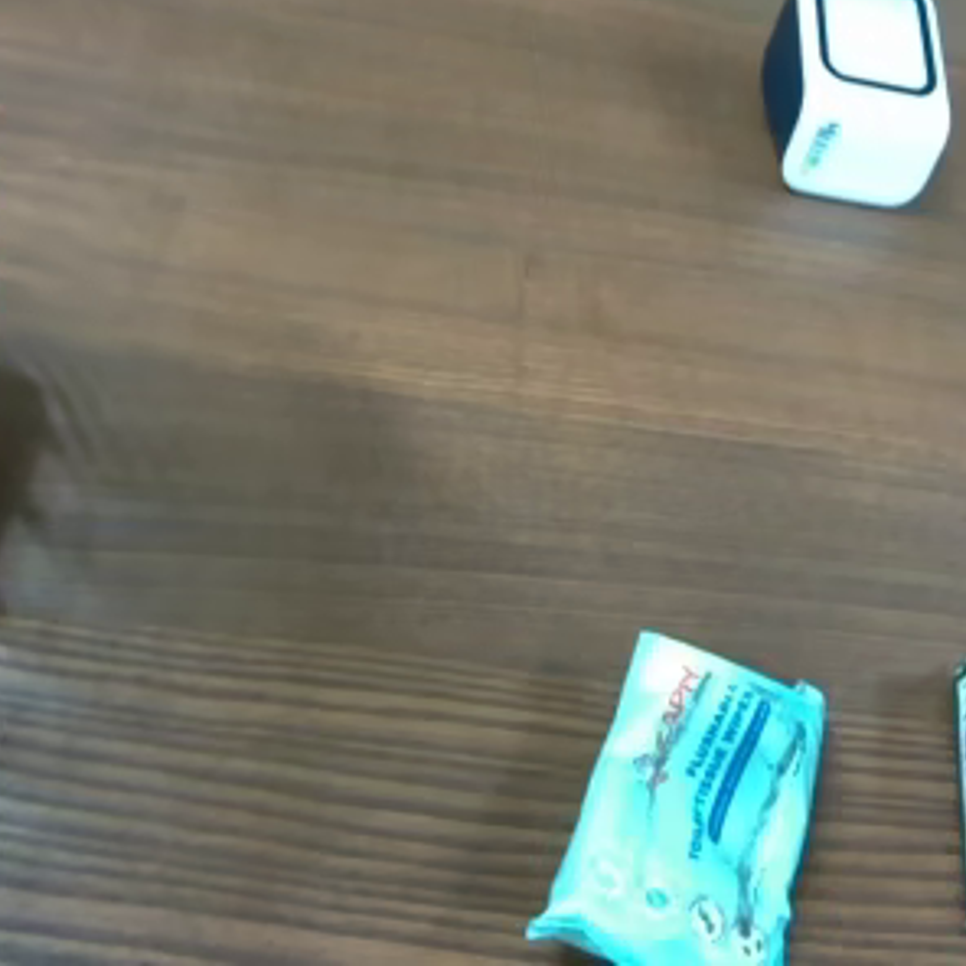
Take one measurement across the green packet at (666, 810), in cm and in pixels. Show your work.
Physical size ≈ 7.2 cm
Edge pixels: (588, 784), (801, 857)
Size in the image = √((801 - 588)² + (857 - 784)²) = 225 px
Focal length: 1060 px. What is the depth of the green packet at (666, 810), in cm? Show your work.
Depth = focal length · physical size / size in the image = 1060 · 7.2 / 225 = 33.9 cm
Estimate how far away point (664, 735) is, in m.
0.337
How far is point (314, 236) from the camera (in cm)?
49.7
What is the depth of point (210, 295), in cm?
45.9
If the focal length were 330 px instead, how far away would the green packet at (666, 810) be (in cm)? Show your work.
Depth = focal length · physical size / size in the image = 330 · 7.2 / 225 = 10.6 cm
